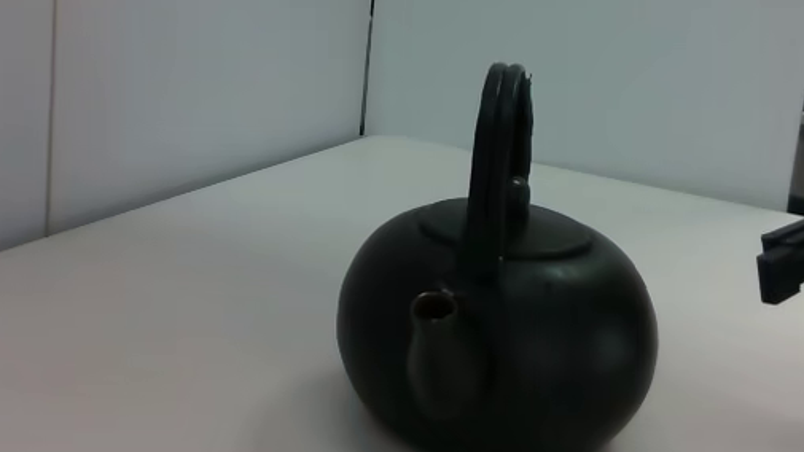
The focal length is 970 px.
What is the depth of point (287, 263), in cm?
59.9
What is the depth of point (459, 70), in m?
0.939
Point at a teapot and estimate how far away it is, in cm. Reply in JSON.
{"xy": [500, 347], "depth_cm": 34.8}
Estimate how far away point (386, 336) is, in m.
0.374
